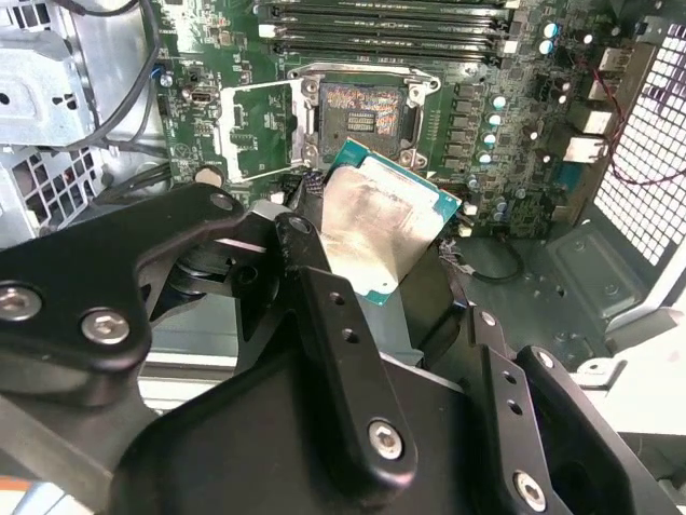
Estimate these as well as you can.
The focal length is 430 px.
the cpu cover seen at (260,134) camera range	30.9 centimeters
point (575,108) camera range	28.3 centimeters
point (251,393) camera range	6.7 centimeters
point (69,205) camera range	30.4 centimeters
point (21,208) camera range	25.8 centimeters
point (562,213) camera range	31.4 centimeters
